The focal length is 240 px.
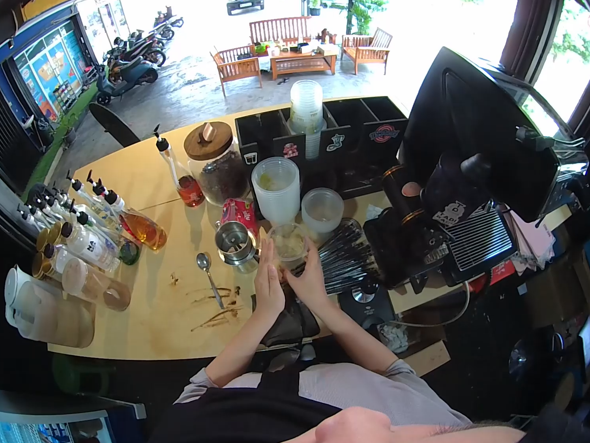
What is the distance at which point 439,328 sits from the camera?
1.083m

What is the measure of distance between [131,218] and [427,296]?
782 millimetres

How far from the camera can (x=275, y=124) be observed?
58.7cm

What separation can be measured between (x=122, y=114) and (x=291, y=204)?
4793mm

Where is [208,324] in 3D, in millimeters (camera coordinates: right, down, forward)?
(-212, 250, 528)

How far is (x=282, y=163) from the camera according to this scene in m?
0.462

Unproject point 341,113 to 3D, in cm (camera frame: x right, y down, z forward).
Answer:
(12.3, -28.6, 59.0)

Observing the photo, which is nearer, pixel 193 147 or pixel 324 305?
pixel 324 305

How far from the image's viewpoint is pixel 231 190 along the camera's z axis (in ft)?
2.124

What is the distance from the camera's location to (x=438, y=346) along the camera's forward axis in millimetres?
1020

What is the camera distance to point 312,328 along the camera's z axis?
516mm

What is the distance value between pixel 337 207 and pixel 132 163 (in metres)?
0.865

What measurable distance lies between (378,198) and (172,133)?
2.536 feet

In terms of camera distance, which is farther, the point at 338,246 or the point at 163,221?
the point at 163,221

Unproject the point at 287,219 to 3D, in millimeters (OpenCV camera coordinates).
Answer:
(-17, -4, 562)

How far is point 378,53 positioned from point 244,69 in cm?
229.9

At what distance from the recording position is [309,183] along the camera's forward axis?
0.707 meters

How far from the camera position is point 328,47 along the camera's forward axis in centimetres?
292.9

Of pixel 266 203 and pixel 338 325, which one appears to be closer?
pixel 338 325

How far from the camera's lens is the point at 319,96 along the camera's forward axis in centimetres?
45.7

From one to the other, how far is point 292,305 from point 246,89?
3.650 m

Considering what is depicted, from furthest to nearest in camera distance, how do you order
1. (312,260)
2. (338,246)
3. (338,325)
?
(338,246) > (312,260) > (338,325)

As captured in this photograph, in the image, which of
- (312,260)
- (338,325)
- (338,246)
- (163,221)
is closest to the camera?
(338,325)
